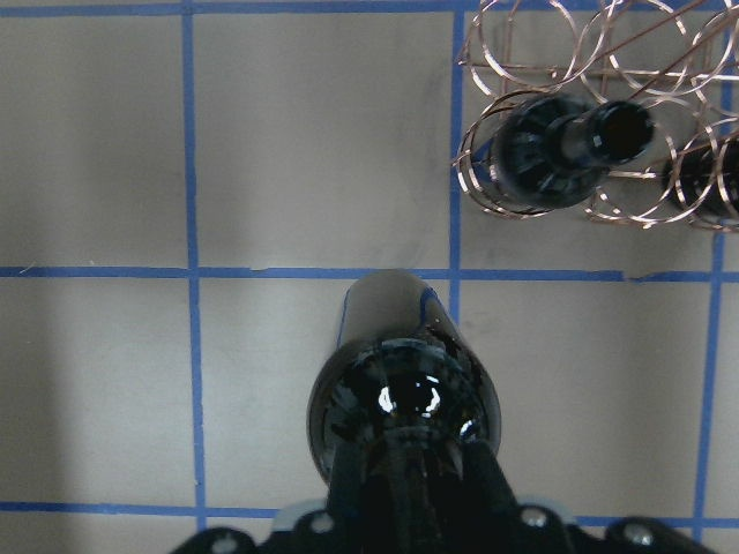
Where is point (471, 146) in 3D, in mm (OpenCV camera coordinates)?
(83, -111, 464)

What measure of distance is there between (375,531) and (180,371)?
44.3 cm

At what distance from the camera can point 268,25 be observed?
47.5 centimetres

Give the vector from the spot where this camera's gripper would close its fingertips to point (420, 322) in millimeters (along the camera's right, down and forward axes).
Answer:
(7, -41, 52)

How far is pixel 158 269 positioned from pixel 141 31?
0.216m

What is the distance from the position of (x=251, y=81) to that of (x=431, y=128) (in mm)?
168

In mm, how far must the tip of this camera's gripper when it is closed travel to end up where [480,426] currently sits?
35

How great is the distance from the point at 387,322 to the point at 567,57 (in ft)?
1.213

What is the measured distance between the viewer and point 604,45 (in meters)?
0.466

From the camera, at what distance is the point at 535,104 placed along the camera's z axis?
31.5cm

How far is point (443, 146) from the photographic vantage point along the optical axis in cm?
48.1

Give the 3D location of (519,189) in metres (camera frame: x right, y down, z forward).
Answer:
(0.087, -0.051, 0.325)

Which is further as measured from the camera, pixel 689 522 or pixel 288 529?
pixel 689 522

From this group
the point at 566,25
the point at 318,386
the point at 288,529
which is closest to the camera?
the point at 288,529

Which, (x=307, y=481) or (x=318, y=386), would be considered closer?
(x=318, y=386)

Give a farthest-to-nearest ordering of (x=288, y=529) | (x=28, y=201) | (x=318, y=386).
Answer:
(x=28, y=201) → (x=318, y=386) → (x=288, y=529)

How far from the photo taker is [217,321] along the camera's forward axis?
1.664 ft

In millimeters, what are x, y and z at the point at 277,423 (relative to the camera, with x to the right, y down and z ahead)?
(-95, 145, 516)

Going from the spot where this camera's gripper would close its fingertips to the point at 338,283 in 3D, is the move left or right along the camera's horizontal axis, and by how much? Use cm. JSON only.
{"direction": "left", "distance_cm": 4.6}

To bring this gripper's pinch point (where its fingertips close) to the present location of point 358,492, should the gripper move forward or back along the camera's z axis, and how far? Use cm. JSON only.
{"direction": "back", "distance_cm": 3.1}

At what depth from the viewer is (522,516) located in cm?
11.3

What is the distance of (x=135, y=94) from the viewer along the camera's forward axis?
48.7 cm

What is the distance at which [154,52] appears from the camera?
1.581 ft

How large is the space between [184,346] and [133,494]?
0.162 metres

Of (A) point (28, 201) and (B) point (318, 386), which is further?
(A) point (28, 201)

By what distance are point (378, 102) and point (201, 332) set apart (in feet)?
0.890

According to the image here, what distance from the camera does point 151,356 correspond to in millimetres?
513
